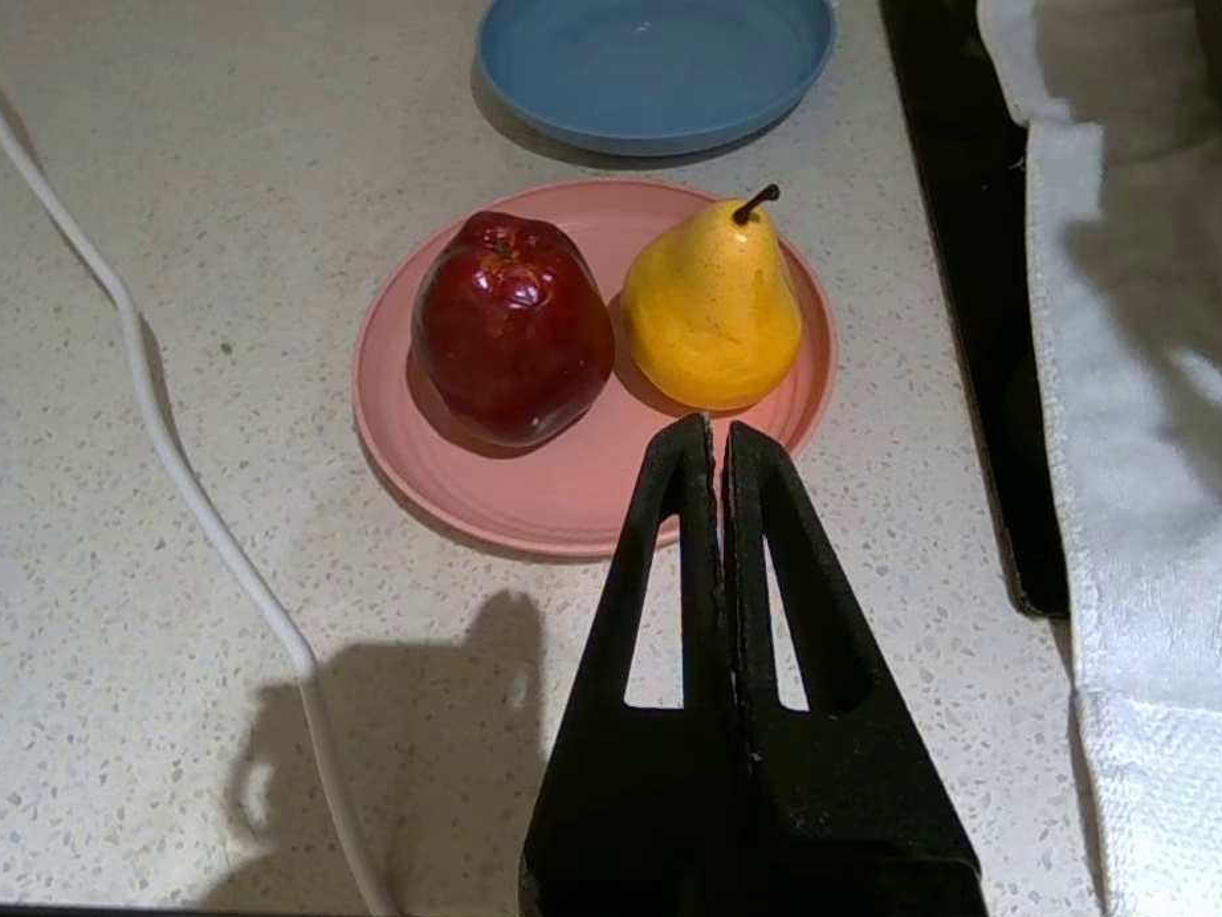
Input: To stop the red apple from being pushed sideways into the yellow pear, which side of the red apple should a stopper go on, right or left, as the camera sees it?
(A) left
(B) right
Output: (B) right
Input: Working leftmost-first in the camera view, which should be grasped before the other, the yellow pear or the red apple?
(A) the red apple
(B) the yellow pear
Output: (A) the red apple
